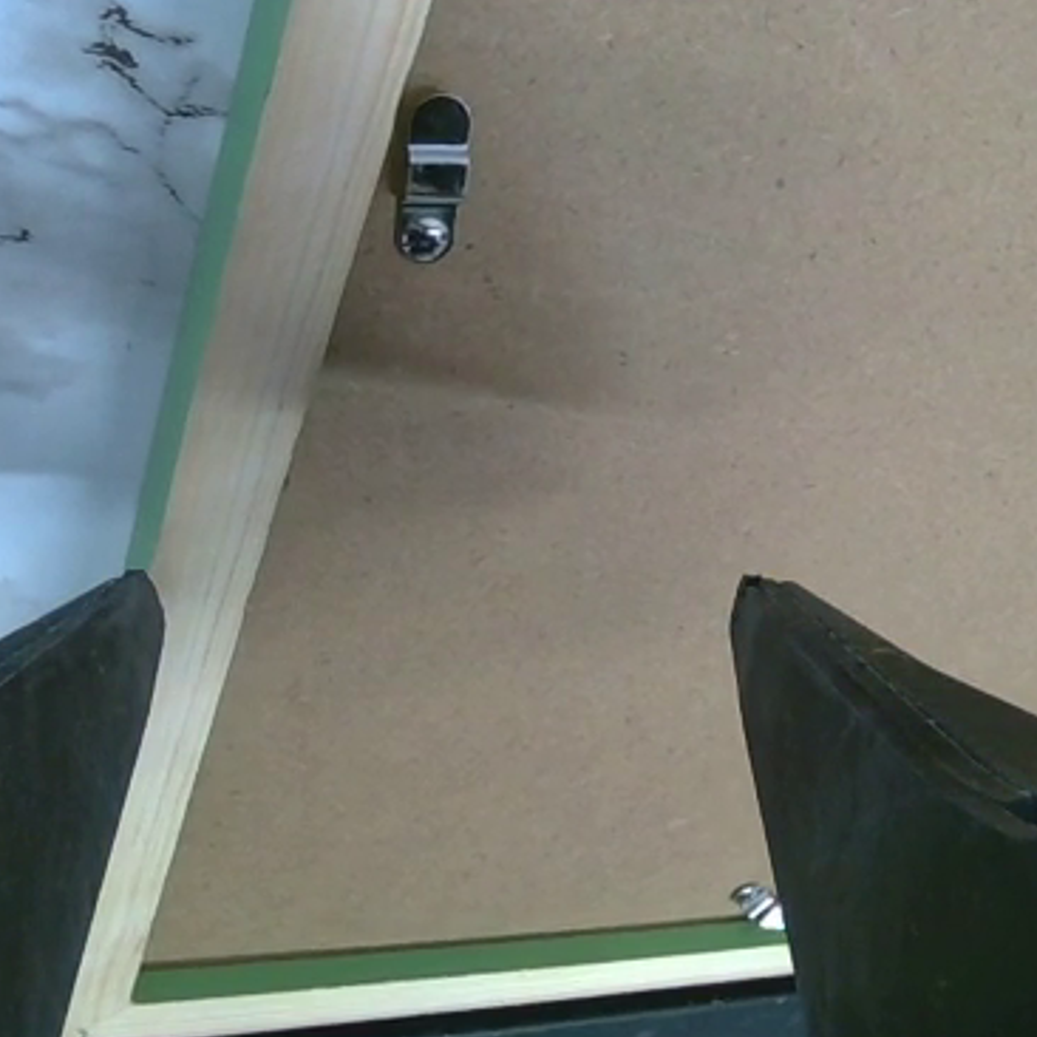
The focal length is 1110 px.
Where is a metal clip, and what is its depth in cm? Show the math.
Position in the image: (432, 199)
Edge pixels: (425, 260), (445, 94)
Size in the image = sqrt((445 - 425)**2 + (260 - 94)**2) = 167 px
Physical size ~ 2.3 cm
Distance from the camera = focal length * physical size / size in the image = 1110 * 2.3 / 167 = 15.3 cm
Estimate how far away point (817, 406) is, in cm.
19.6
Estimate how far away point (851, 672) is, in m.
0.106
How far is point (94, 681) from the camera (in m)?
0.124
